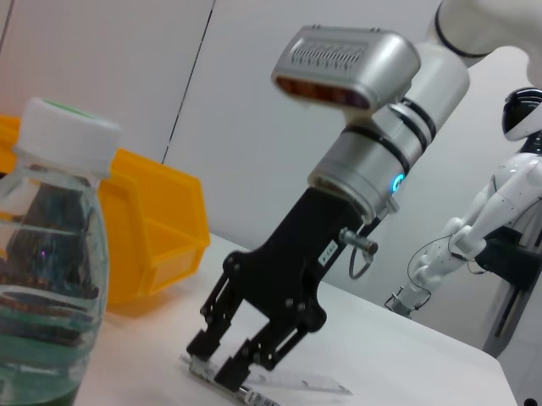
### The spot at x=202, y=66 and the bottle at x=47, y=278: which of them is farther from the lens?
spot at x=202, y=66

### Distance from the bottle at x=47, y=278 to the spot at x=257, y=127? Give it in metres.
0.710

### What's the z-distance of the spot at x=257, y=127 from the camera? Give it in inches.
33.9

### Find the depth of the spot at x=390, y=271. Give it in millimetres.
2440

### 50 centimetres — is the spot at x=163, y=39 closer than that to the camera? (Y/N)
N

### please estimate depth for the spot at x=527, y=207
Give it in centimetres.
175.0

